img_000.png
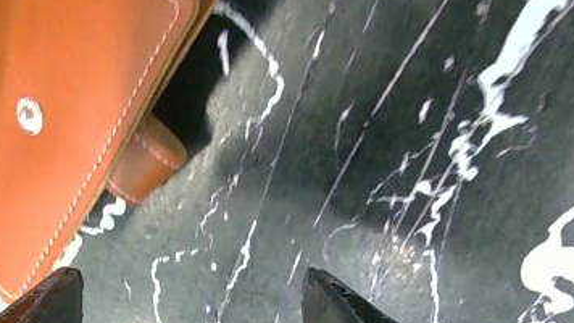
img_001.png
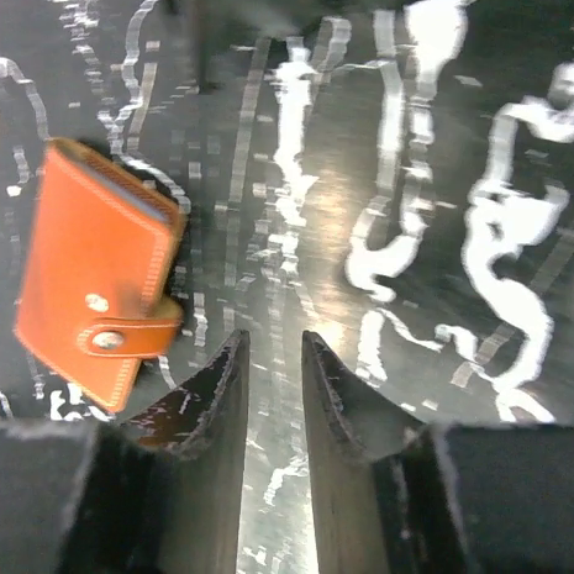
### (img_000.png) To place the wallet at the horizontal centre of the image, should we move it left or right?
right

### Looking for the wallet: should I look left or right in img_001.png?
left

